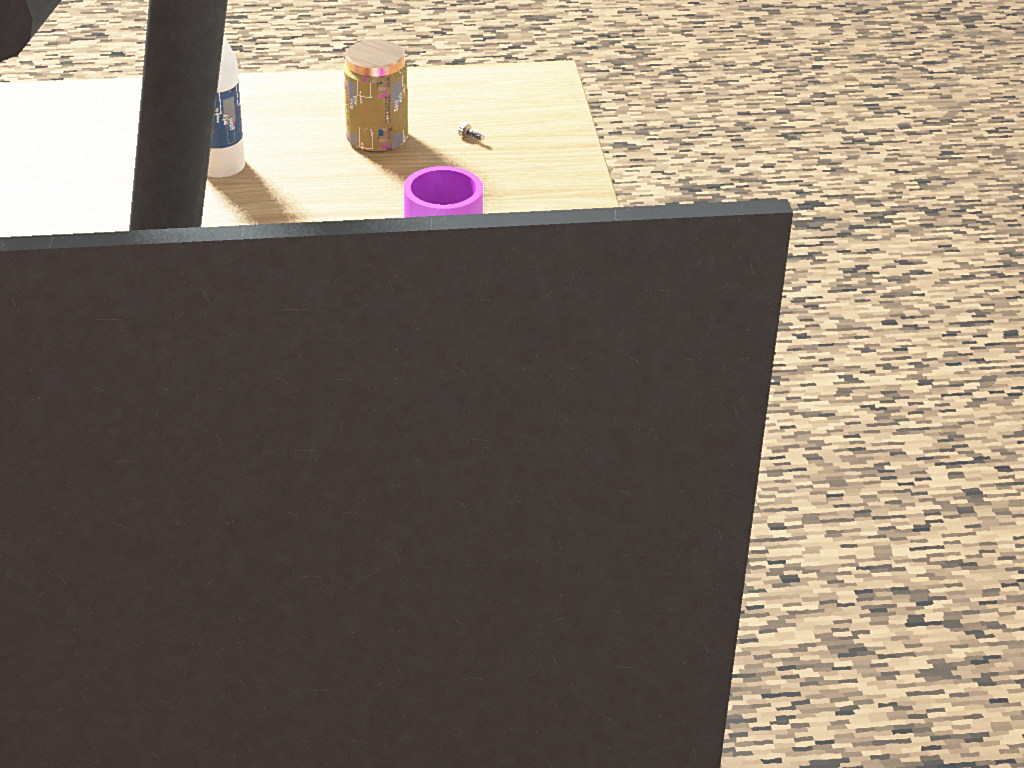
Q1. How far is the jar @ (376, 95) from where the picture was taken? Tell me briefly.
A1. Maybe 2.30 m.

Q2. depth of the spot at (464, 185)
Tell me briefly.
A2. The spot at (464, 185) sits about 2.24 m away.

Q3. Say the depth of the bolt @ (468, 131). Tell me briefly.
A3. Roughly 2.38 m from the viewpoint.

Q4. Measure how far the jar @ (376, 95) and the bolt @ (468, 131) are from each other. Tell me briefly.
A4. That's roughly 0.14 m.

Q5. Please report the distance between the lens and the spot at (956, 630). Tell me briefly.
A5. About 2.93 m from the camera.

